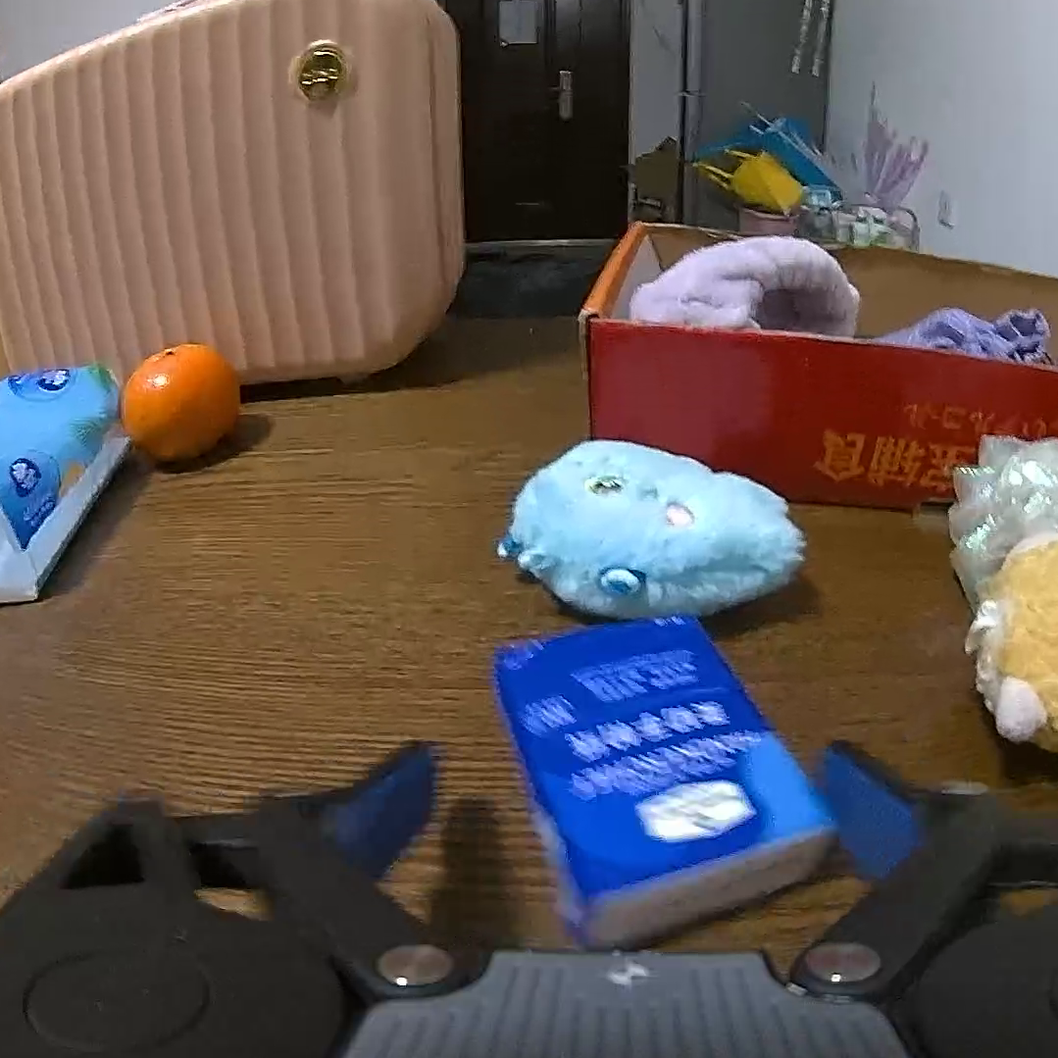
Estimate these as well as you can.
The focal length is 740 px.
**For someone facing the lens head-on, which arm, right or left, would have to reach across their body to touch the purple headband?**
right

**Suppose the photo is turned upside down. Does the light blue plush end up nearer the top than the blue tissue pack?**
no

